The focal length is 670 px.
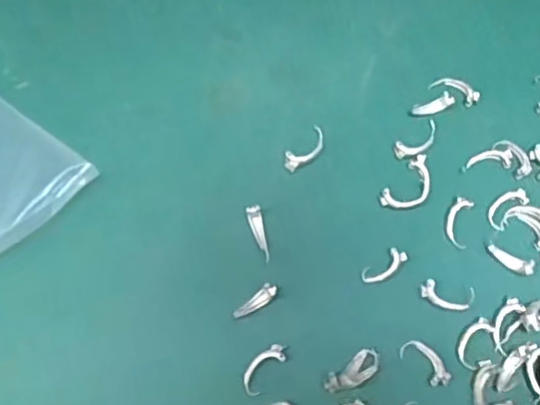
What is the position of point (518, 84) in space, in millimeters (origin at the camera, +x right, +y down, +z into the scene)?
(121, -57, 319)

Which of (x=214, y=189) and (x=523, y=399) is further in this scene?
(x=214, y=189)

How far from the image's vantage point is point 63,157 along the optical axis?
29.2 centimetres

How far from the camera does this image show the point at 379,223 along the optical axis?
290 millimetres

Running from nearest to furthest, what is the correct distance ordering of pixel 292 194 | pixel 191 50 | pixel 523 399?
pixel 523 399 < pixel 292 194 < pixel 191 50

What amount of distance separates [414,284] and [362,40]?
0.130 metres

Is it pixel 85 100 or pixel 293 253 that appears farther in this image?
pixel 85 100

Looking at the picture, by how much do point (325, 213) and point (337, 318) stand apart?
46 millimetres

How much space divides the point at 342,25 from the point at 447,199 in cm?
10.8

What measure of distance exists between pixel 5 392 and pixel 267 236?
0.406 feet

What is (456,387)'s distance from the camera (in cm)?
26.4

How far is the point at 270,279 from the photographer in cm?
28.1

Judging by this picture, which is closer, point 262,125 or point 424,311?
point 424,311

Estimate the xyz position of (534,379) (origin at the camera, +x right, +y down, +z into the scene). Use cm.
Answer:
(10.5, 7.0, 26.3)

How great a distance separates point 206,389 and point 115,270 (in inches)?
2.53

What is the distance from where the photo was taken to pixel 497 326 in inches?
10.68

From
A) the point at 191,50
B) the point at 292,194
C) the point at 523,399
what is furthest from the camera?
the point at 191,50

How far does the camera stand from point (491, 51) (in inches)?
12.95

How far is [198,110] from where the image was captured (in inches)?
12.53

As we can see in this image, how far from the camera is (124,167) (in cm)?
30.7

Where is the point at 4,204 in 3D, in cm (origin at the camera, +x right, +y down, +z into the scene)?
(-11.0, 0.1, 28.0)

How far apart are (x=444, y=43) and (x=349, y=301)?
0.144 m

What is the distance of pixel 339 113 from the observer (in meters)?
0.315
